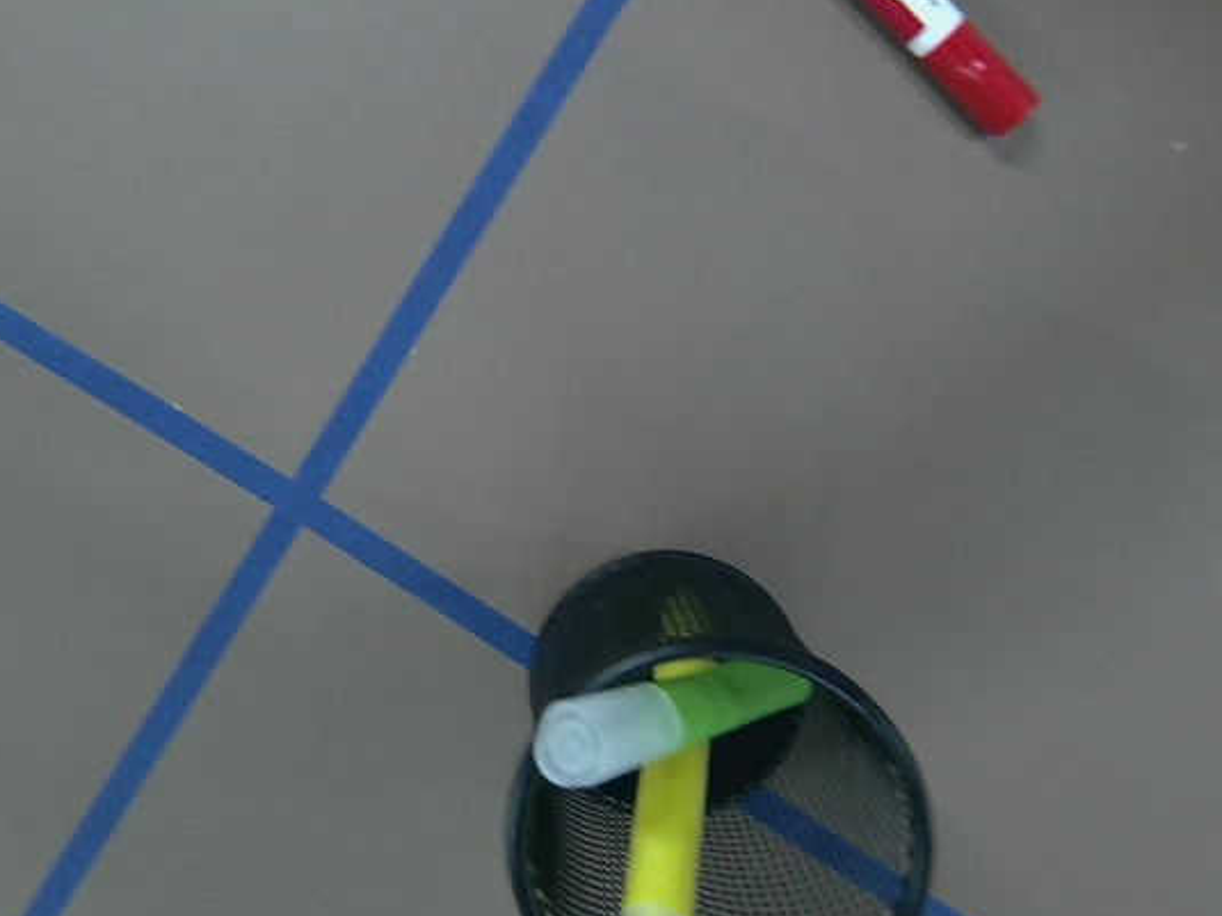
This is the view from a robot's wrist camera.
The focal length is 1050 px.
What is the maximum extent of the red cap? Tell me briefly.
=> It comes to about 0.030 meters.
